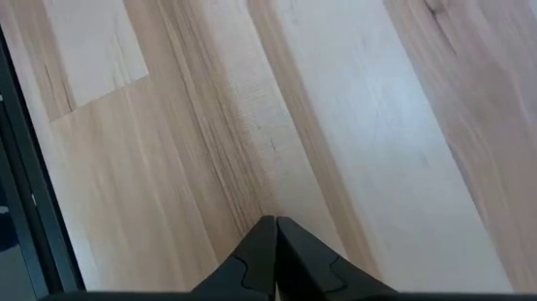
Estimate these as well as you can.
### Would a move to the left bring the gripper in line with the black frame rail near (16, 184)?
yes

### What depth does the camera see the black frame rail near (16, 184) at (centimeters)? Tell me briefly.
Maybe 13.2 centimeters.

### What is the up/down distance the TCP must travel in the tool frame to align with the black frame rail near (16, 184) (centimeters)? Tell me briefly.
Moving 0.6 centimeters up aligns it.

